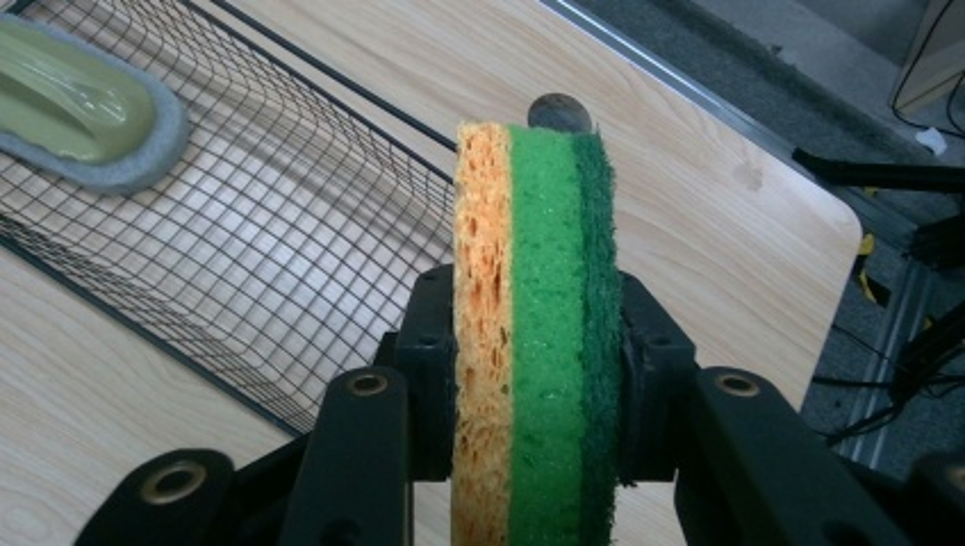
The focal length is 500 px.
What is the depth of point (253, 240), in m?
0.31
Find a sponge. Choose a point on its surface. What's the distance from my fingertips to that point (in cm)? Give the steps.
Where the fingertips would meet: pixel (520, 301), depth ≈ 11.2 cm
Sponge: pixel (538, 278), depth ≈ 7.5 cm
Ahead = object depth - fingertip depth = 7.5 - 11.2 = -3.7 cm
Right of the fingertips ≈ 0.0 cm
Down from the fingertips ≈ -0.6 cm
Total distance = √(ahead² + right² + down²) = √((-3.7)² + 0.0² + (-0.6)²) = 3.7 cm
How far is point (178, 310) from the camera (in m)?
0.29
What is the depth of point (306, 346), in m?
0.30
